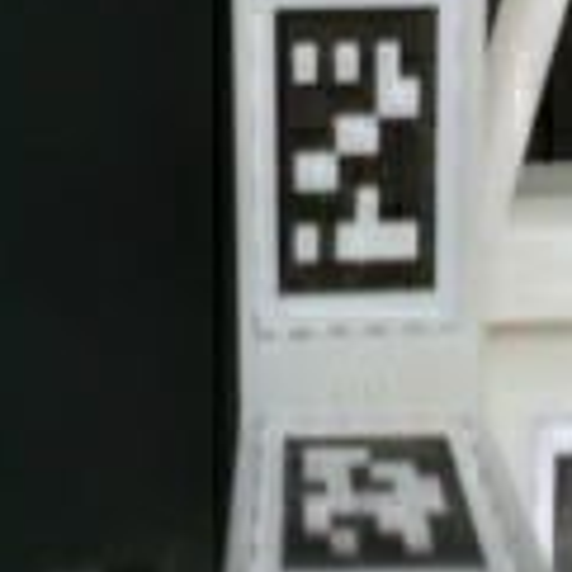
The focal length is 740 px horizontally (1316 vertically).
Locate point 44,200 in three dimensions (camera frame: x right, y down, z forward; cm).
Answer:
(-6.0, -1.2, 19.1)

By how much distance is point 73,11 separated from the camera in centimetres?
18.4

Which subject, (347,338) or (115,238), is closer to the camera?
(347,338)

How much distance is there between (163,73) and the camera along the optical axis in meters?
0.186

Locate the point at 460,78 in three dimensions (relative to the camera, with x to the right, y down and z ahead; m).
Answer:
(0.022, -0.015, 0.092)

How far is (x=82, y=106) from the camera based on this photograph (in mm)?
188

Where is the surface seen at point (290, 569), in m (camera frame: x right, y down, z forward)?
(0.000, 0.015, 0.073)

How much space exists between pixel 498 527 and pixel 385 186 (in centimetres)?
2.8

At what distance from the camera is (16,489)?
0.662ft

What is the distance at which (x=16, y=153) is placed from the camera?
0.190 metres

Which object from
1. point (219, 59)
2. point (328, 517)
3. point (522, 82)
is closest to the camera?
point (328, 517)

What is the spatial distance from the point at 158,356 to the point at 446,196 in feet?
0.383

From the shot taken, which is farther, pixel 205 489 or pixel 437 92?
pixel 205 489

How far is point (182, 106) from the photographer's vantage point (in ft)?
0.615

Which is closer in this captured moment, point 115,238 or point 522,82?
point 522,82

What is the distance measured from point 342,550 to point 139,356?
0.128m

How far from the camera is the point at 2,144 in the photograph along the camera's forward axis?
0.189 meters

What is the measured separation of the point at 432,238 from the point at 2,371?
0.453ft

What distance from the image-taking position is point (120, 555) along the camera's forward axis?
20.4 centimetres

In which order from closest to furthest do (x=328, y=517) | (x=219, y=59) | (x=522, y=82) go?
(x=328, y=517) < (x=522, y=82) < (x=219, y=59)

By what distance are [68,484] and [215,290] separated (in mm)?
48

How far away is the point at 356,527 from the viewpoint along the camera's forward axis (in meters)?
0.079

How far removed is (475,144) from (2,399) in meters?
0.145
